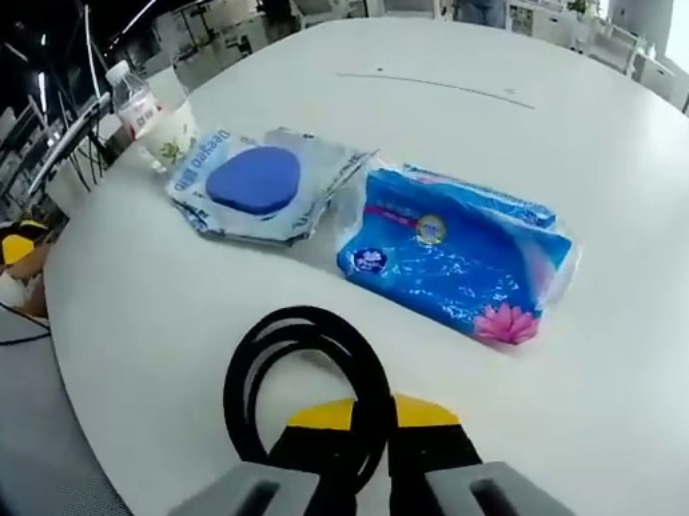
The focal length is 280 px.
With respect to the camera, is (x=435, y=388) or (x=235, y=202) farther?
(x=235, y=202)

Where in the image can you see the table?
(620,162)

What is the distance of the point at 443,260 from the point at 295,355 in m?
0.098

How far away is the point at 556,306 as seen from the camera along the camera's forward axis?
0.444 feet

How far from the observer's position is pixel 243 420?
13.0 cm

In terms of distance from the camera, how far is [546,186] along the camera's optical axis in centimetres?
18.6

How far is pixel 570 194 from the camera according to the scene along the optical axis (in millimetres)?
178

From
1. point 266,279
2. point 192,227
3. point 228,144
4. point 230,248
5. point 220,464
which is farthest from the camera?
point 228,144

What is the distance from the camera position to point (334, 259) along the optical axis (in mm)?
185

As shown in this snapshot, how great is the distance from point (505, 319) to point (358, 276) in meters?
0.085

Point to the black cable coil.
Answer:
(305, 382)

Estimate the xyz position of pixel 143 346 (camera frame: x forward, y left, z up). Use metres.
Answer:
(0.177, 0.164, -0.068)

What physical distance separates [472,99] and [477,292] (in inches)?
10.54

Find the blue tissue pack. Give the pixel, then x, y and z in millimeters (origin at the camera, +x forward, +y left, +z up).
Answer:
(461, 254), at (142, -62, 3)

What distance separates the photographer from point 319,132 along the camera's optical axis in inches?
10.86

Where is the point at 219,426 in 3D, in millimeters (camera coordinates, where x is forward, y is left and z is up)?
(136, 78, -100)

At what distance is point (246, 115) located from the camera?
1.150 ft

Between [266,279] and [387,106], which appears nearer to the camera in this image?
[266,279]

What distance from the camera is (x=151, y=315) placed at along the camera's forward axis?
0.192 meters

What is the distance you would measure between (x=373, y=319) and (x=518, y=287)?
0.082 meters
